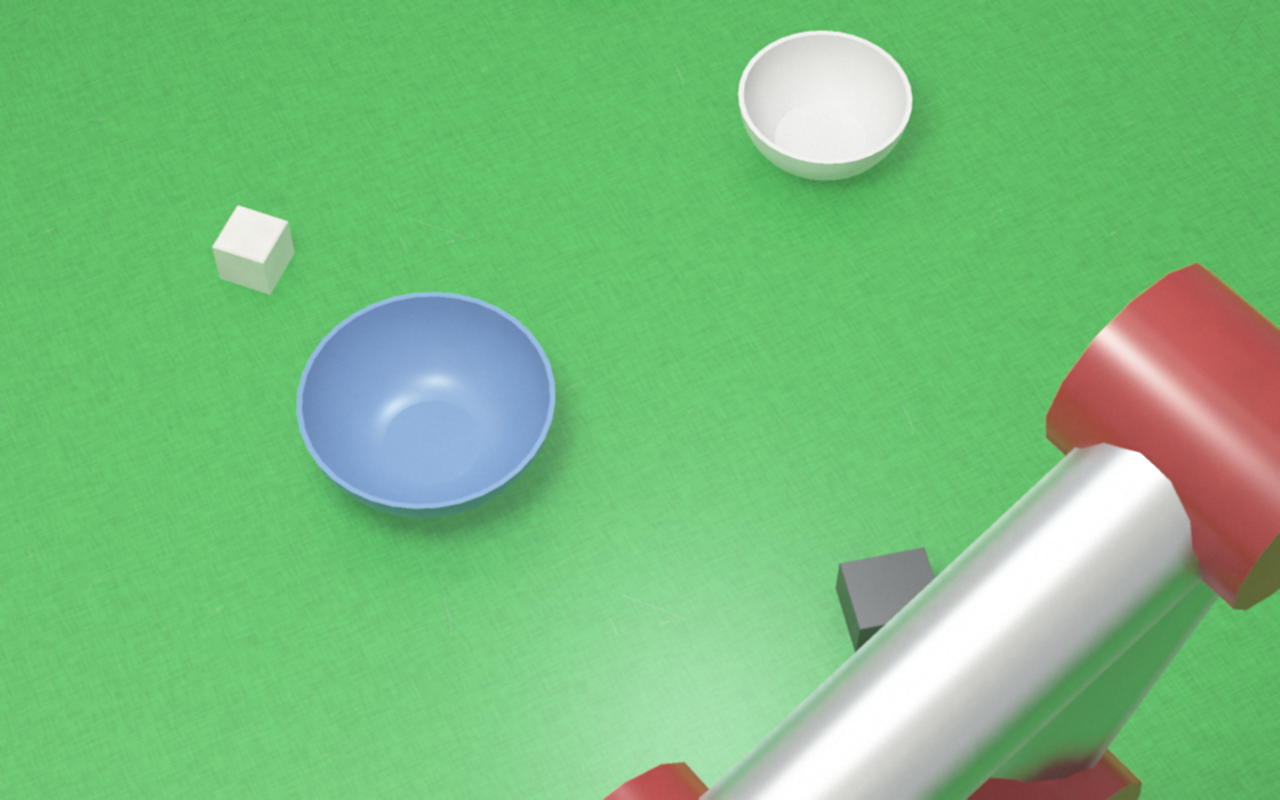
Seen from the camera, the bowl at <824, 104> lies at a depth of 1.50 meters.
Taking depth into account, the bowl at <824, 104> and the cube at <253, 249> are 0.39 meters apart.
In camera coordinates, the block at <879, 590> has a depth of 1.27 meters.
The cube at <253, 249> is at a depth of 1.40 meters.
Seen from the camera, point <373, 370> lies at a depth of 1.37 meters.
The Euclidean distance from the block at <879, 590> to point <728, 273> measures 0.26 meters.
